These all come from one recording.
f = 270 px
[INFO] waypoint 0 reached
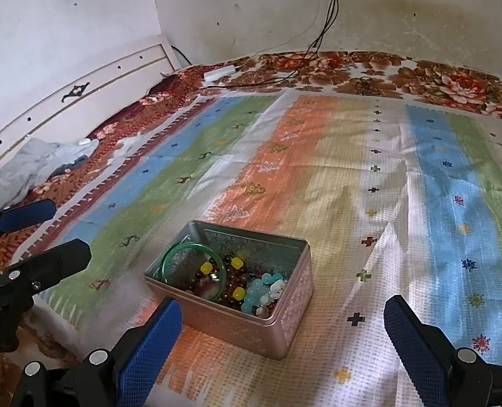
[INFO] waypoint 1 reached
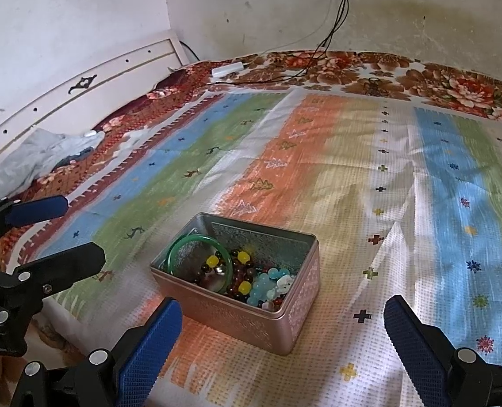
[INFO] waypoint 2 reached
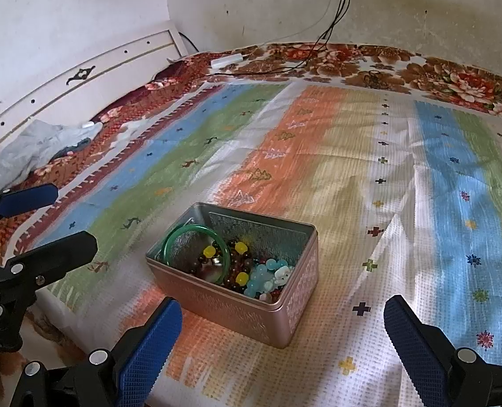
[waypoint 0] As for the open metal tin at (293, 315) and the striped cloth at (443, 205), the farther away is the striped cloth.
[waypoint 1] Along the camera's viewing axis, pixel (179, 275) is 0.275 m out.
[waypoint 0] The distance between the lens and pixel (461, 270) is 0.240 m.
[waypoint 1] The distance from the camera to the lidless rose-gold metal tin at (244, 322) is 0.202 m.
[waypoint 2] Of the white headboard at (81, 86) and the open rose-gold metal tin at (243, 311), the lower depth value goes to the open rose-gold metal tin.
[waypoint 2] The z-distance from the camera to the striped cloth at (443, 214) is 0.301 m.
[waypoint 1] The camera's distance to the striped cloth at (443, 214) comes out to 0.311 m.
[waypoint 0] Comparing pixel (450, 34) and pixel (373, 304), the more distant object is pixel (450, 34).
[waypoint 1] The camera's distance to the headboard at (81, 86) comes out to 0.878 m.
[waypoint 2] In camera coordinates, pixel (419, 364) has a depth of 0.066 m.
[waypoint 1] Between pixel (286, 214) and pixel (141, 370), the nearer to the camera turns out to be pixel (141, 370).
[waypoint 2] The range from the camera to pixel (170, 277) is 0.226 m.
